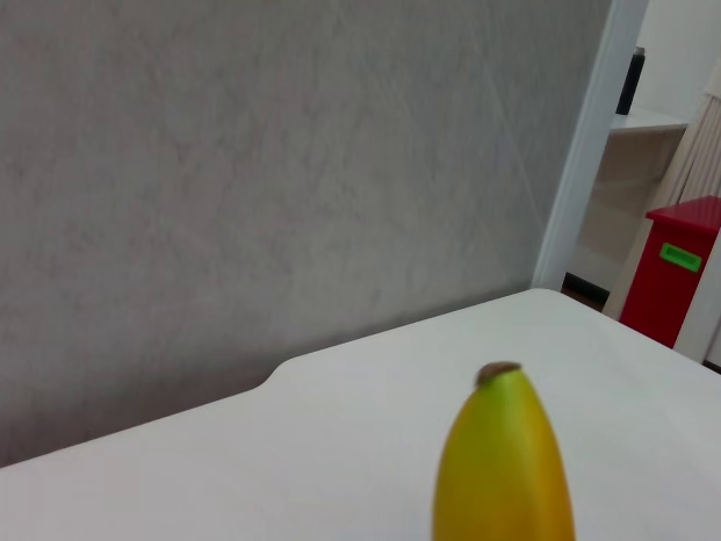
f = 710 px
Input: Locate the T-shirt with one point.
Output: I'd need a view that shows the T-shirt, and this one doesn't.
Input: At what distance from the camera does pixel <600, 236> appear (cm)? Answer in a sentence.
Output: Pixel <600, 236> is at a depth of 180.3 cm.
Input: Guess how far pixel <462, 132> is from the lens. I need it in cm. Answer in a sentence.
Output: The photo places pixel <462, 132> at a depth of 60.5 cm.
